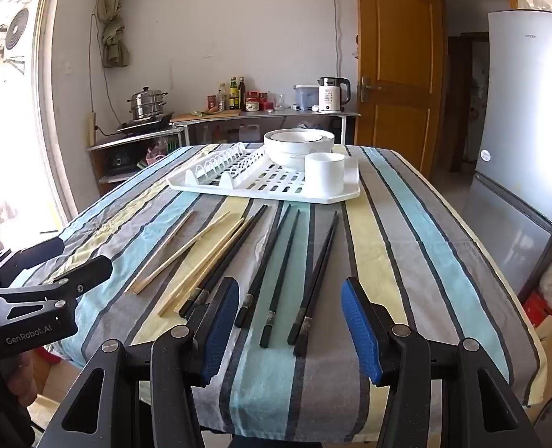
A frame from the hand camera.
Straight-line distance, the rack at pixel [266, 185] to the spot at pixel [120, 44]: 198.4 cm.
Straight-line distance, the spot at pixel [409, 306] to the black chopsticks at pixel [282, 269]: 14.3 cm.
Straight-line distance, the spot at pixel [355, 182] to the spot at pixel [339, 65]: 171.5 cm.
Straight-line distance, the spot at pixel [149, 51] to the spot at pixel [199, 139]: 90.7 cm.
